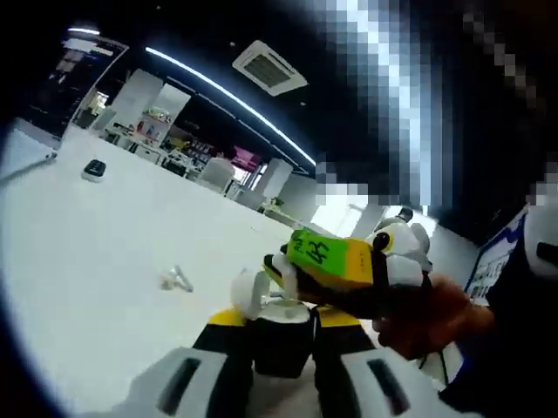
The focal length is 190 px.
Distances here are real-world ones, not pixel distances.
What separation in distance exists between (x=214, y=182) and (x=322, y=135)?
232.8 centimetres

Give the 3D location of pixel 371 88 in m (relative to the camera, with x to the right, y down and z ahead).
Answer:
(1.080, -1.601, 1.597)

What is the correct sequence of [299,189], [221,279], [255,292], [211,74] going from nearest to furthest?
[255,292], [221,279], [211,74], [299,189]

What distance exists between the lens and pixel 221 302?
0.163 metres

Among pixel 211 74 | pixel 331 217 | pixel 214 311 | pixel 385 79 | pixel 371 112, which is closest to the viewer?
pixel 214 311

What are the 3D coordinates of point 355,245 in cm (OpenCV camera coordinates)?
(3.8, 1.3, 9.1)

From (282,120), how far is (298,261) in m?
4.056

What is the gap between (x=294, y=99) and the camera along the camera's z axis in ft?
8.563

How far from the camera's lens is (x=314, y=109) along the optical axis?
2654 millimetres

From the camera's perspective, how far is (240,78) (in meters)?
2.472

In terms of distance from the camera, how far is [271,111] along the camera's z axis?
3338mm

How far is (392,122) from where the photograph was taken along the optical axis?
1.958 metres

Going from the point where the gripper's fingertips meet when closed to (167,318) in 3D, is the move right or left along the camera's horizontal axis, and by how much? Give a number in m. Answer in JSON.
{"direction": "left", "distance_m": 0.083}

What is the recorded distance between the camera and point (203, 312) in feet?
0.444

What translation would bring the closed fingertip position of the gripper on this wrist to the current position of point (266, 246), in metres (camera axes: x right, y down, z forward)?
(-0.040, 0.019, 0.354)

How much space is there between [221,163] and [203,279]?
254.1 cm

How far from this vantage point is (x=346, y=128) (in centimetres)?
274.3

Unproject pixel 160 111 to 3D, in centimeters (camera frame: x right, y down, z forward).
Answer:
(-241.9, -217.3, 255.5)

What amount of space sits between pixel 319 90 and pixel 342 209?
11.628 ft

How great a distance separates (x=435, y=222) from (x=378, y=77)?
387.5 cm

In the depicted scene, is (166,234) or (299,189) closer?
(166,234)

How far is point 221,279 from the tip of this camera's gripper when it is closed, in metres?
0.113

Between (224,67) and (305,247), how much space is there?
3544mm

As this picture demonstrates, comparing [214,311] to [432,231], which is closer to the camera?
[214,311]

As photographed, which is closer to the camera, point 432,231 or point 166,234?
point 166,234

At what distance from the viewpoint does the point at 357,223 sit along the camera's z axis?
15.679ft

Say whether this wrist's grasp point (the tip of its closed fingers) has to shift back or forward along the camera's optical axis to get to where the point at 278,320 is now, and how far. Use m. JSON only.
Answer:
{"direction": "back", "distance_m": 0.049}
